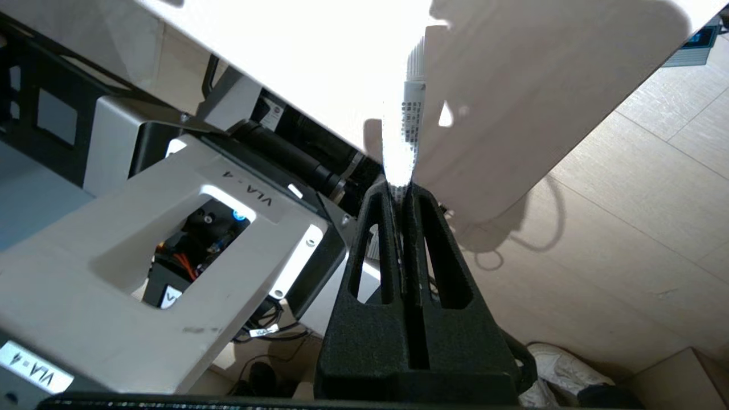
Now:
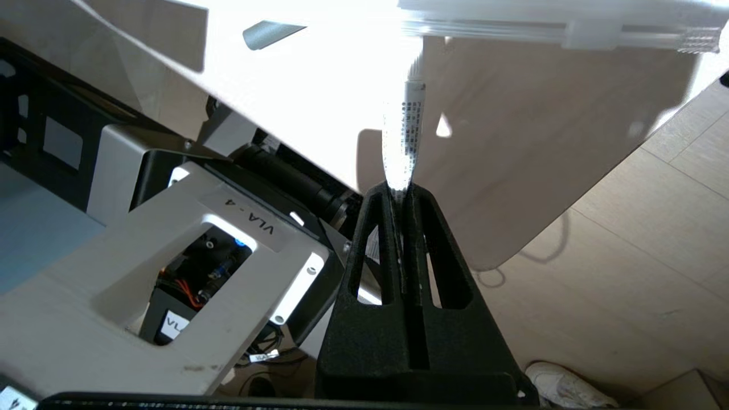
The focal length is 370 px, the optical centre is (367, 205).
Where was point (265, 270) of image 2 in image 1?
[264, 241]
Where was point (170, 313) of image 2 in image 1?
[169, 288]
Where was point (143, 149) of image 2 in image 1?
[139, 121]
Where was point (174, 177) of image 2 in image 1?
[171, 150]
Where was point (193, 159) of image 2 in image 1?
[190, 132]
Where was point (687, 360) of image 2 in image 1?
[682, 338]
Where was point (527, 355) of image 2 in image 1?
[525, 337]
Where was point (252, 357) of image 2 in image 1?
[251, 332]
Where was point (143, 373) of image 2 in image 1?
[143, 333]
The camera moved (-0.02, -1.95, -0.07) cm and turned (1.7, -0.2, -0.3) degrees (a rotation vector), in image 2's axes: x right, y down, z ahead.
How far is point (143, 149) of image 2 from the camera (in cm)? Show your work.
Match in image 1: (139, 121)
Lens distortion: small
With the camera's turn undone = (139, 121) rotated by (-1.7, 0.2, 0.3) degrees = (143, 131)
Parallax in y = 131 - 149 = -18 px
Pixels from centre = 131 - 205 = -74 px
Depth = (focal length × move down - pixels from centre × move ahead) / parallax = (370 × (-1.95) - (-74) × (-0.07)) / (-18) = (-721.5 - 5.18) / (-18) = -726.68 / (-18) = 40.4 cm
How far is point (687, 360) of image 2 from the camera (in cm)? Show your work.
Match in image 1: (682, 338)
Lens distortion: small
With the camera's turn undone = (682, 338) rotated by (-1.7, 0.2, 0.3) degrees = (687, 353)
Parallax in y = 353 - 360 = -7 px, too small to triangulate
Estimated depth ≈ 103.7 cm
